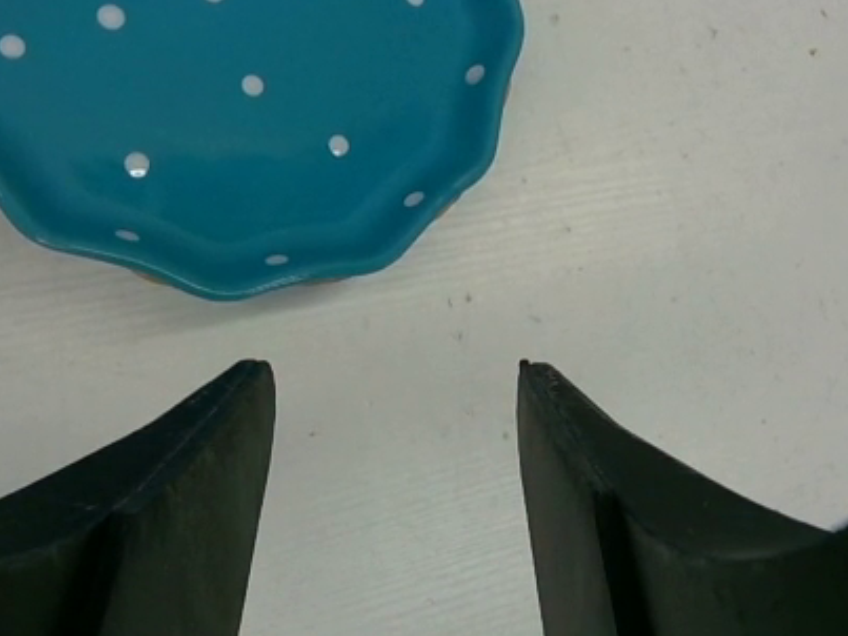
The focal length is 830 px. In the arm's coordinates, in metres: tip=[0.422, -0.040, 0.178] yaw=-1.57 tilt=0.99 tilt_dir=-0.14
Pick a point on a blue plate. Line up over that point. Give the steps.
Blue plate: at (177, 26)
Where the gripper would land: (317, 371)
Gap right in the image ~ -0.049 m
Gap up in the image ~ 0.105 m
Image right, in the arm's axes = (cos(yaw), sin(yaw)) = (cos(-1.57), sin(-1.57)) = (0.001, -1.000)
Image up, in the arm's axes = (-sin(yaw), cos(yaw)) = (1.000, 0.001)
Move = gap right * image right + gap up * image up = -0.049 * (0.001, -1.000) + 0.105 * (1.000, 0.001) = (0.105, 0.049) m
New position = tip + move = (0.422, -0.040) + (0.105, 0.049) = (0.527, 0.009) m
Length of the move = sqrt(0.105**2 + 0.049**2) = 0.116 m
Lined up before the move (within 0.02 m)? 0.116 >= 0.02, so no
